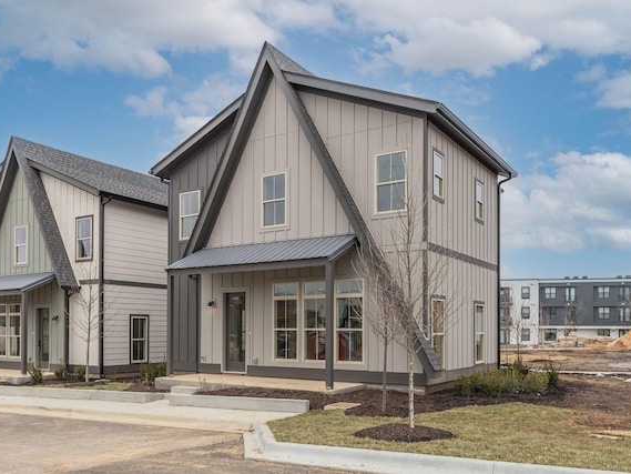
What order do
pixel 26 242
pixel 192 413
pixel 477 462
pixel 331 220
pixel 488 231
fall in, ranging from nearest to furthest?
pixel 477 462, pixel 192 413, pixel 331 220, pixel 488 231, pixel 26 242

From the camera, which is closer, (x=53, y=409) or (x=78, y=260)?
(x=53, y=409)

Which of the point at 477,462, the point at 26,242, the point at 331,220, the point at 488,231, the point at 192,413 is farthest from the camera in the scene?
the point at 26,242

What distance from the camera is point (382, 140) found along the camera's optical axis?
16.6 meters

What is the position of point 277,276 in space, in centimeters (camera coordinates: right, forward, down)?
(-102, 1830, 107)

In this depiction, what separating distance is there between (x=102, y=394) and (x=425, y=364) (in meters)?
8.01

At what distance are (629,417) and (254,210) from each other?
10.5 metres

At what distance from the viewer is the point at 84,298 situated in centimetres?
2267

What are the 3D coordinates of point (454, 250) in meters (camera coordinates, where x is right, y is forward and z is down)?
(3.61, 17.72, 0.35)

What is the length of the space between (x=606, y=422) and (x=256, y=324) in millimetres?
9511

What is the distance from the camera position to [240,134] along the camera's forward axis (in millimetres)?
18701

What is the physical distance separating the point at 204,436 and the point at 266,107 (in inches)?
388

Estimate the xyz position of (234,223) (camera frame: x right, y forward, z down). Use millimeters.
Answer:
(-2294, 19246, -378)

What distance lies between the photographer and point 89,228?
2281cm

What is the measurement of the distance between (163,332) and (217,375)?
6.70 m

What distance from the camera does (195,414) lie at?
44.7ft

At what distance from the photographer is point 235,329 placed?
1931cm

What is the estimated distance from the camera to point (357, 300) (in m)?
16.7

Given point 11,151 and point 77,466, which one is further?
point 11,151

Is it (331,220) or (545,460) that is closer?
(545,460)

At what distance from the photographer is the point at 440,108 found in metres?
15.7

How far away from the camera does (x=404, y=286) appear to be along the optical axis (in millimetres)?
15980

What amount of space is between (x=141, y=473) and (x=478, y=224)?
530 inches
